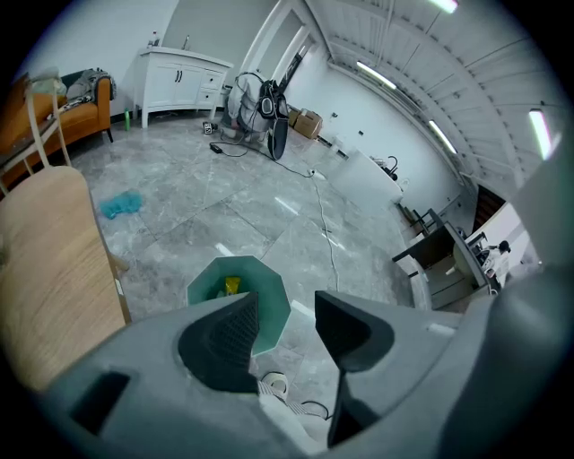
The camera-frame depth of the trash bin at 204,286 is 30.0 centimeters.
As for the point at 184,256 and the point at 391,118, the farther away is the point at 391,118.
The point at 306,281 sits 68.9 centimeters from the camera.
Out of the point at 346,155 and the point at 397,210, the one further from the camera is the point at 346,155.
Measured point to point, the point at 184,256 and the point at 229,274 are 27.4 centimeters apart.
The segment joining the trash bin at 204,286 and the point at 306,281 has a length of 52.2 centimeters.
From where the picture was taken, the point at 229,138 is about 130.8 centimeters away.
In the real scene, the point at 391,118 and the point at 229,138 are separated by 515.1 centimeters, point to point.
